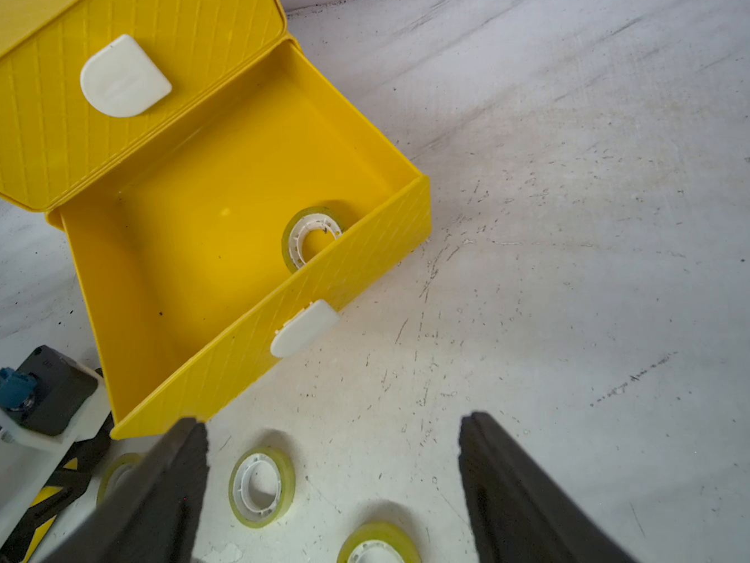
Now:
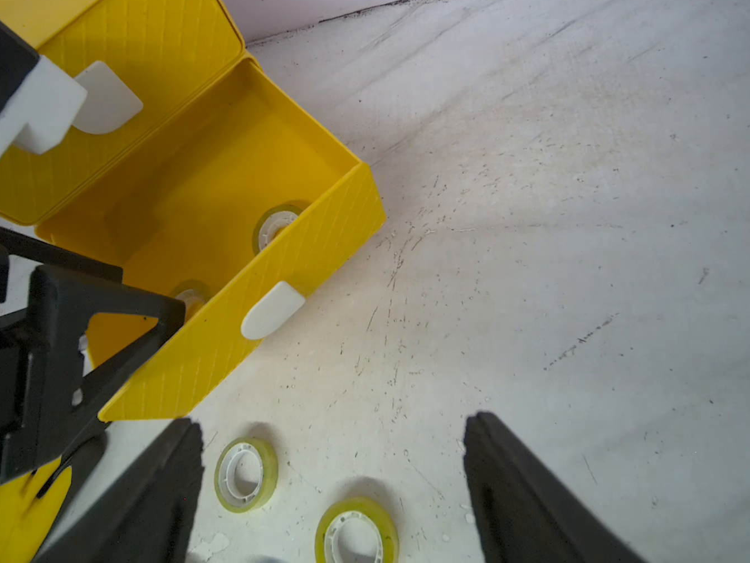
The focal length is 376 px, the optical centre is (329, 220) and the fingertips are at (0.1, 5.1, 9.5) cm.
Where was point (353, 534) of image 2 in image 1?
[376, 561]
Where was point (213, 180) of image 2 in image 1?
[237, 170]
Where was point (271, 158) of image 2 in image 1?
[304, 151]
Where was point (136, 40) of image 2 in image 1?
[169, 13]
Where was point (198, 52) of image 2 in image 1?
[236, 30]
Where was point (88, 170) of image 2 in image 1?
[106, 156]
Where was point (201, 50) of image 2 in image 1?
[240, 28]
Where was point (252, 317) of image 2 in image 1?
[283, 335]
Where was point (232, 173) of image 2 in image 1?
[259, 164]
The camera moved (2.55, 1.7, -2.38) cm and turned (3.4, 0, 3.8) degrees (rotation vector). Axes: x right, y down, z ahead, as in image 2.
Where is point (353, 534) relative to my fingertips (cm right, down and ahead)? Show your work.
Match in image 1: (376, 561)
Lens distortion: small
Corrected for the turn = (376, 561) rotated by (-3.4, 0, -3.8) degrees = (403, 600)
Shift in y = 600 − 534 = 66 px
Pixels from centre = 600 − 220 = 380 px
Depth = (focal length × move down − pixels from centre × move ahead) / shift = (376 × 1.7 − 380 × (-2.38)) / 66 = (639.2 − (-904.4)) / 66 = 1543.6 / 66 = 23.4 cm
Right of the camera ≈ 1.5 cm
Down from the camera ≈ 18.3 cm
Offset = (right, down, depth) − fingertips = (1.5, 18.3, 23.4) − (0.1, 5.1, 9.5) = (1.4, 13.2, 13.9) cm
Between the fingers? no
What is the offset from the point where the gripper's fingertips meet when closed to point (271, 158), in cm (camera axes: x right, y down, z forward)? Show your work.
Match in image 1: (304, 151)
Lens distortion: small
Corrected for the turn = (304, 151) rotated by (-3.4, 0, -3.8) degrees = (300, 176)
Shift in x = 300 − 271 = 29 px
Pixels from centre = 300 − 329 = -29 px
Depth = (focal length × move right − pixels from centre × move ahead) / shift = (376 × 2.55 − (-29) × (-2.38)) / 29 = (958.8 − 69.02) / 29 = 889.78 / 29 = 30.7 cm
Right of the camera ≈ -4.7 cm
Down from the camera ≈ -4.7 cm
Offset = (right, down, depth) − fingertips = (-4.7, -4.7, 30.7) − (0.1, 5.1, 9.5) = (-4.8, -9.8, 21.2) cm
Between the fingers? no
